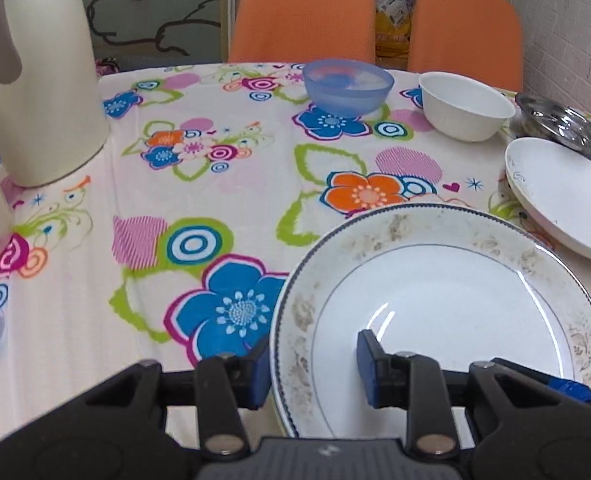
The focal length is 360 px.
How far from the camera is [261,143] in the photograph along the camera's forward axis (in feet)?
1.085

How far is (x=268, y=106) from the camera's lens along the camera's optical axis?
384 millimetres

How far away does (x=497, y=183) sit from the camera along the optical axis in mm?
305

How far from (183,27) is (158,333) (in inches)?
57.36

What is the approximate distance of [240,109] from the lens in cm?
38.0

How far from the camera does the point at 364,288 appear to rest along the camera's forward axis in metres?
0.167

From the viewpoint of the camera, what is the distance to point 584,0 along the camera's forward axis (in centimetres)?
60.2

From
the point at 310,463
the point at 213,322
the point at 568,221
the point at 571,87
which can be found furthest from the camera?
the point at 571,87

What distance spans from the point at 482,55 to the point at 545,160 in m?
0.719

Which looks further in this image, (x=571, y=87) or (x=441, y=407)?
(x=571, y=87)

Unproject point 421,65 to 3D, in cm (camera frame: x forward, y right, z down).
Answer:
(83.9, 32.4, -47.2)

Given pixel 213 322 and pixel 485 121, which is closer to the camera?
pixel 213 322

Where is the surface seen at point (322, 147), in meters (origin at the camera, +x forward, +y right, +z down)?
(0.329, 0.024, -0.087)

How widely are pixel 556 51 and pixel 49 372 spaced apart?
1.325 metres

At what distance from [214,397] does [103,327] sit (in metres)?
0.154

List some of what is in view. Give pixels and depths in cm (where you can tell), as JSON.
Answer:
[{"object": "white bowl", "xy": [466, 107]}, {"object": "cream thermos jug", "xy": [31, 61]}, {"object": "blue bowl", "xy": [348, 87]}, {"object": "steel bowl", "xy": [563, 124], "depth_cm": 36.8}, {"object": "large blue-rimmed plate", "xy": [447, 298], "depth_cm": 17.0}, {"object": "flowered tablecloth", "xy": [205, 182], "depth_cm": 28.9}]

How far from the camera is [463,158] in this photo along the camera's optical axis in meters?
0.330

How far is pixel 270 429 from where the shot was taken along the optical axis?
0.504 ft
